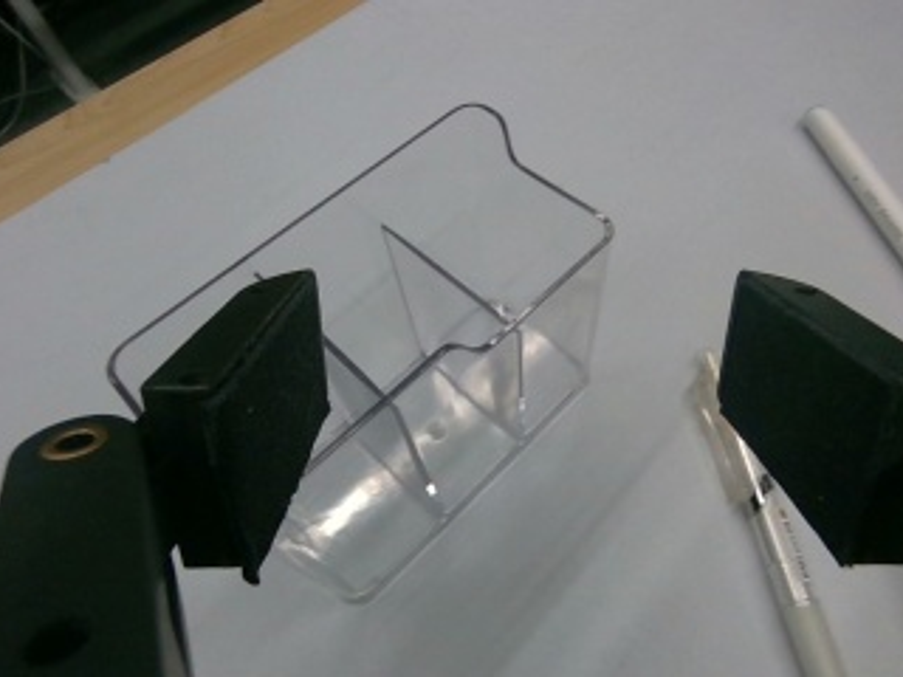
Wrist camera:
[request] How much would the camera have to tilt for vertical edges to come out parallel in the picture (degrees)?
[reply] About 56°
